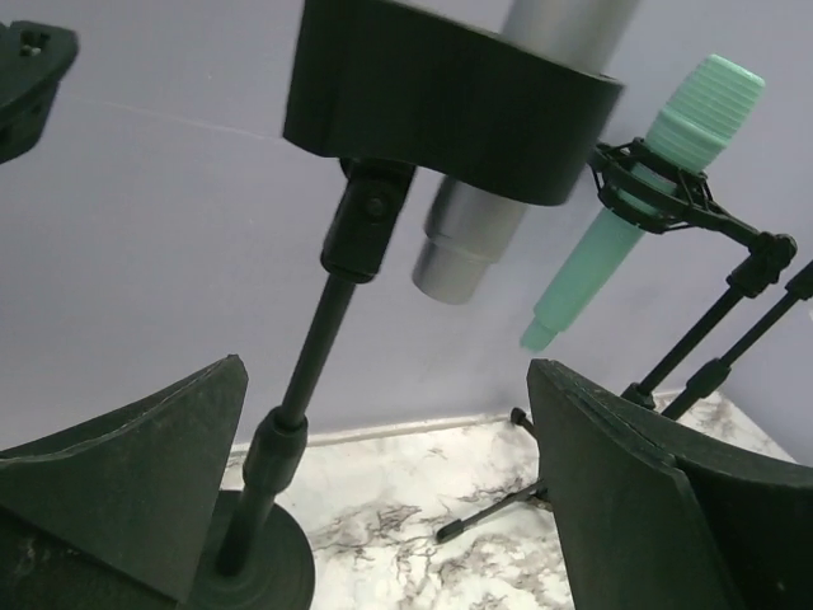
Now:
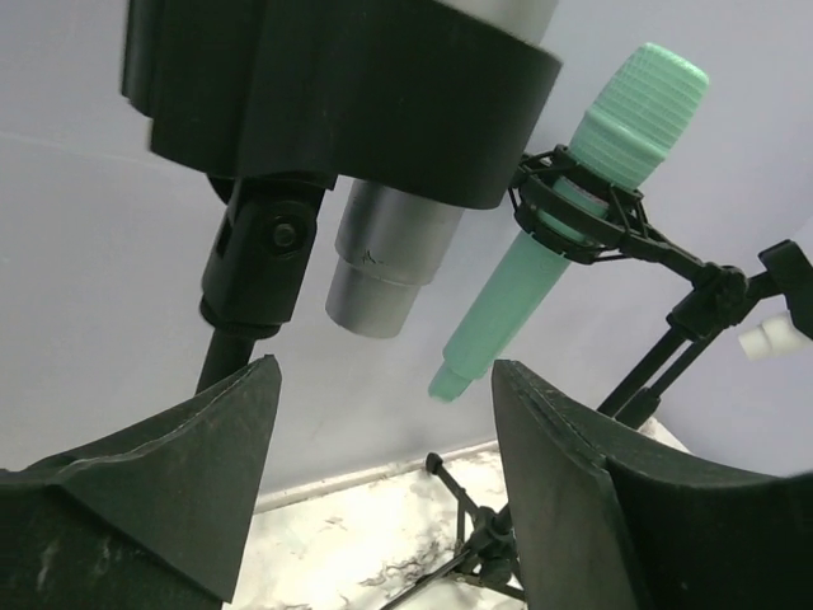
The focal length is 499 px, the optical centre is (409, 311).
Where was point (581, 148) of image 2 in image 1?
[654, 139]
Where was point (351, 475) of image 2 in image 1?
[448, 419]
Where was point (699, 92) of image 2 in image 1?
[755, 93]
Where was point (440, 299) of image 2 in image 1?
[531, 267]
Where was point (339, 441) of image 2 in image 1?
[441, 386]
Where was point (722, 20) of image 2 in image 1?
[791, 24]
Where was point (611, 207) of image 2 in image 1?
[679, 186]
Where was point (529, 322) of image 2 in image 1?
[606, 294]
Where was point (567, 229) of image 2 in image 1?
[641, 204]
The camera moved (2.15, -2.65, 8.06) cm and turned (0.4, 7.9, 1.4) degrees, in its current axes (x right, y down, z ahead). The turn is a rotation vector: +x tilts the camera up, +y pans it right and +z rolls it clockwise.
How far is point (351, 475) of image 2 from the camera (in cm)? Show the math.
Same point in image 1: (448, 419)
Lens distortion: small
With the camera's turn undone = (448, 419) rotated by (-0.4, -7.9, -1.4) degrees = (382, 422)
Parallax in y = 422 - 475 = -53 px
Pixels from centre = 422 - 311 = 111 px
Depth = (focal length * move down - pixels from centre * move ahead) / parallax = (499 * (-2.65) - 111 * 8.06) / (-53) = (-1322.35 - 894.66) / (-53) = -2217.01 / (-53) = 41.8 cm
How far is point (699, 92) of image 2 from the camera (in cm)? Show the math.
Same point in image 1: (755, 93)
Lens distortion: small
With the camera's turn undone = (755, 93) rotated by (-0.4, -7.9, -1.4) degrees = (656, 107)
Parallax in x = 656 - 699 = -43 px
Pixels from centre = 656 - 409 = 247 px
Depth = (focal length * move right - pixels from centre * move ahead) / parallax = (499 * 2.15 - 247 * 8.06) / (-43) = (1072.85 - 1990.82) / (-43) = -917.97 / (-43) = 21.3 cm
